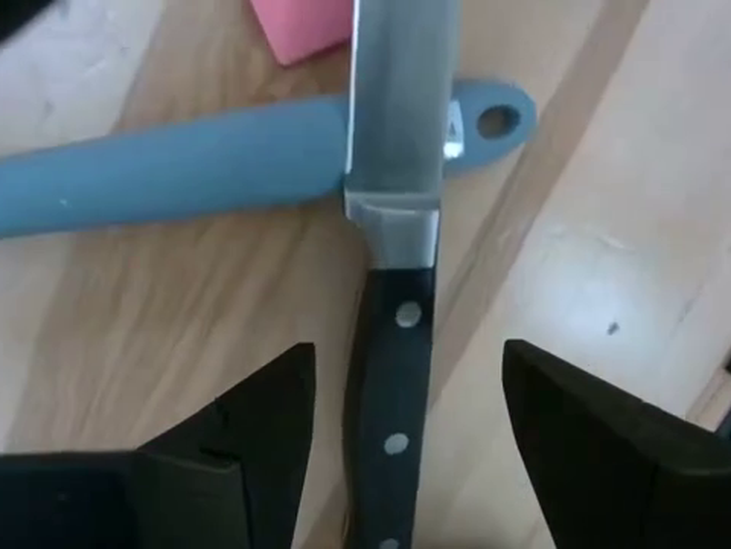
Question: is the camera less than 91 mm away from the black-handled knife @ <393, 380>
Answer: No

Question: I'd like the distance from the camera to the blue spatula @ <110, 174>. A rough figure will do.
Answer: 96 mm

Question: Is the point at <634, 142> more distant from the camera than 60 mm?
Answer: Yes

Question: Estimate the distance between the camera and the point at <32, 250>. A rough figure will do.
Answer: 105 mm

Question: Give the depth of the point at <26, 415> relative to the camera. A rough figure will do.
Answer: 115 mm

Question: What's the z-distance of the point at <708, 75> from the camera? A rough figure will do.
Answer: 143 mm

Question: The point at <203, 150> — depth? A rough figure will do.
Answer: 99 mm

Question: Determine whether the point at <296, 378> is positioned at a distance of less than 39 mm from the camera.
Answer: No

